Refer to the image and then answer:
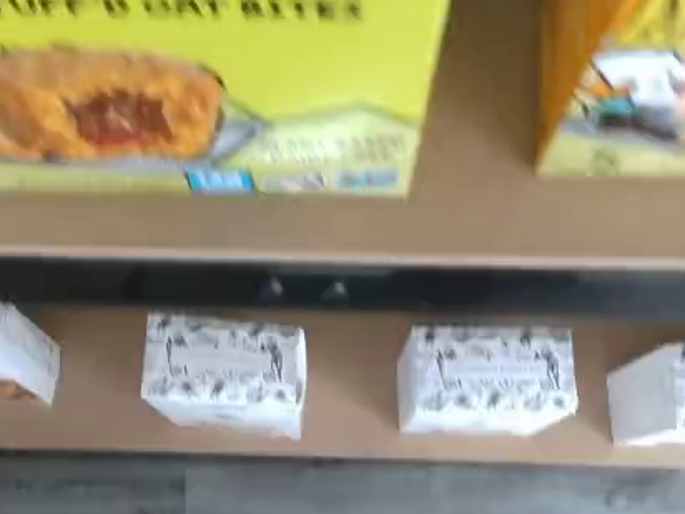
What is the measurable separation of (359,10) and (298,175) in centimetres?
8.0

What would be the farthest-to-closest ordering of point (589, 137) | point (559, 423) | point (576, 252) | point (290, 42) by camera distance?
1. point (559, 423)
2. point (576, 252)
3. point (589, 137)
4. point (290, 42)

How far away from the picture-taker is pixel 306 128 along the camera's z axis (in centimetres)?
26.3

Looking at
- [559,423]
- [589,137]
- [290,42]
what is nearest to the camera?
[290,42]

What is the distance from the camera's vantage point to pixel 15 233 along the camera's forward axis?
0.301 metres

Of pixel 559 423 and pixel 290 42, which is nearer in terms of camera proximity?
pixel 290 42

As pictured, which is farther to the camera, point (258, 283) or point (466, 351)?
point (466, 351)

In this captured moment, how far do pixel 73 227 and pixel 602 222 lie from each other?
158mm

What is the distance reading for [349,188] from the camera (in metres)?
0.296

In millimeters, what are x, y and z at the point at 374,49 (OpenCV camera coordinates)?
(7, -46, 229)

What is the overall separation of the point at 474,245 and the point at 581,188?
0.118 feet

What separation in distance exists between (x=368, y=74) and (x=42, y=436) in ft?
2.525

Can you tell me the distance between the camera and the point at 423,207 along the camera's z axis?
302 mm

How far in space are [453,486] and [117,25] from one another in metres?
0.821

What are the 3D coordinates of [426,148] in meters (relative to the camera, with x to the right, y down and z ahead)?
(0.025, -0.032, 0.307)

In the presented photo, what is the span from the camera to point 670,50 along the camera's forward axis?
0.771 ft

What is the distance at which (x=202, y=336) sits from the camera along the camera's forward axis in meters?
0.760

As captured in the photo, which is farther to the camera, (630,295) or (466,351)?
(466,351)

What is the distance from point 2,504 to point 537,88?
0.822m

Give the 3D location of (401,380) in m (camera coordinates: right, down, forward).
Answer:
(0.052, 0.108, 0.878)

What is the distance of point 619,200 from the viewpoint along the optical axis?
0.994ft

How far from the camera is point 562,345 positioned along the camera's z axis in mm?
765

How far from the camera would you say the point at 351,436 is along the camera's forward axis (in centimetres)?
92.0
